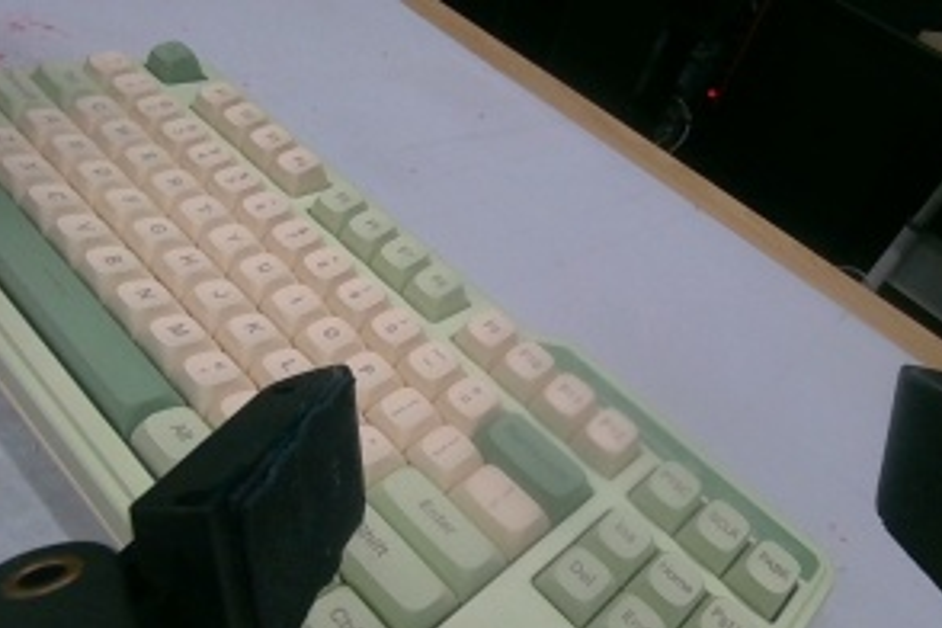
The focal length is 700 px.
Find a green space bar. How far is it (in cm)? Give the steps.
Position in the image: (107, 363)
Edge pixels: (31, 323), (80, 282)
Size in pixels = sqrt((80 - 31)^2 + (323 - 282)^2) = 64 px
Actual size ≈ 1.8 cm
Distance from the camera = focal length * actual size / size in pixels = 700 * 1.8 / 64 = 19.7 cm
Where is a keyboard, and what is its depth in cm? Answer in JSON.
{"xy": [565, 610], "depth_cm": 18.9}
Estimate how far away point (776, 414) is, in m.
0.333
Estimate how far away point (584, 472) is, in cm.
21.4
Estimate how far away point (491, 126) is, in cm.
45.5
